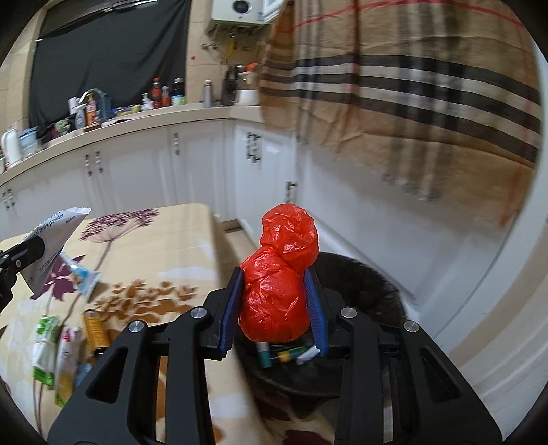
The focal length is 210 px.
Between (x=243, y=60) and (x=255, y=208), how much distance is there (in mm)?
1202

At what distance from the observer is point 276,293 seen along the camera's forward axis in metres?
0.102

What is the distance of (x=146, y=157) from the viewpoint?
90.3 cm

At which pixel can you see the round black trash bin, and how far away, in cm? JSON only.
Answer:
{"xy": [370, 284], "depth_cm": 34.8}

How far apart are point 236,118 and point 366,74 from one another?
0.807 meters

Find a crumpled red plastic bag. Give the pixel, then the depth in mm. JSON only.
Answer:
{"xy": [279, 277], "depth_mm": 108}

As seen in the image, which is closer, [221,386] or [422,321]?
[221,386]

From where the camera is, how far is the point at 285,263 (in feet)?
0.376

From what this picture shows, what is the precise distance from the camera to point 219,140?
1.050 m

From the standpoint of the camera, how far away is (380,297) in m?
0.319

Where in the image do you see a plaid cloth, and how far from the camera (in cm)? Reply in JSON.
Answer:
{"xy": [411, 86], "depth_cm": 20.6}

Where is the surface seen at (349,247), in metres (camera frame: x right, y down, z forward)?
(0.181, 0.065, 0.490)

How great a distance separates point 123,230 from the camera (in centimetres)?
29.8

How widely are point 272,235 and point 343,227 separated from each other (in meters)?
0.413

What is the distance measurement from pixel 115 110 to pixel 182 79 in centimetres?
55.6

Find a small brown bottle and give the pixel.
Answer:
[94, 327]

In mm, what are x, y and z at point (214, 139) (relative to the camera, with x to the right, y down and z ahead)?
(-321, -433, 1037)

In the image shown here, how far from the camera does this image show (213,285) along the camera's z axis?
0.719 ft

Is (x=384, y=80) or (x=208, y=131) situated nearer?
(x=384, y=80)

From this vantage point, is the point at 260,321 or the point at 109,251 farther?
the point at 109,251

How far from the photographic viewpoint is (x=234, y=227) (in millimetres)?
1382
